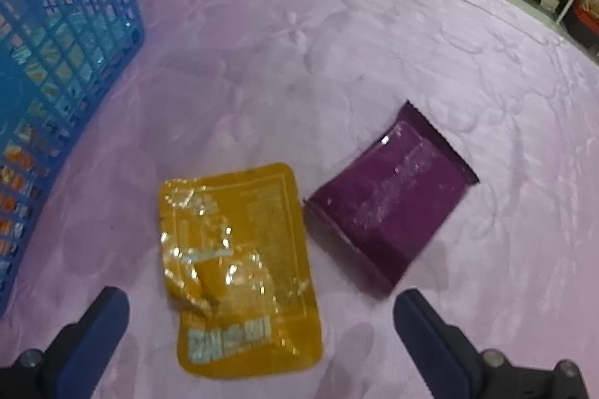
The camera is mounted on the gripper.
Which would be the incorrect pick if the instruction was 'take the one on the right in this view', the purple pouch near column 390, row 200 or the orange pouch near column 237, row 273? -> the orange pouch
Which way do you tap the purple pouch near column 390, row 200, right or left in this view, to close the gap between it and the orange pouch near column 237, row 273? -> left
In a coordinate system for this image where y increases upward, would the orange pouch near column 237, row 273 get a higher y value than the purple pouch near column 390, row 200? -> no
